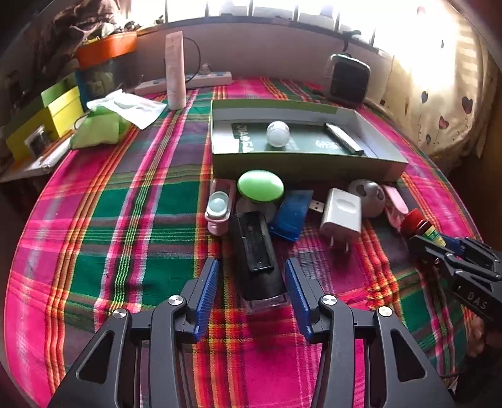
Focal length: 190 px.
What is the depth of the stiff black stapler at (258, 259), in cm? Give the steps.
True size: about 2.4 cm
Edge pixels: (236, 265), (275, 256)
Apparent size = sqrt((275 - 236)^2 + (265 - 256)^2) = 40 px
Depth = focal length * true size / apparent size = 190 * 2.4 / 40 = 11.4 cm
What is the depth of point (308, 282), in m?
0.090
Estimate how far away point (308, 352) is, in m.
0.094
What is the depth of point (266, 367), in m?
0.088
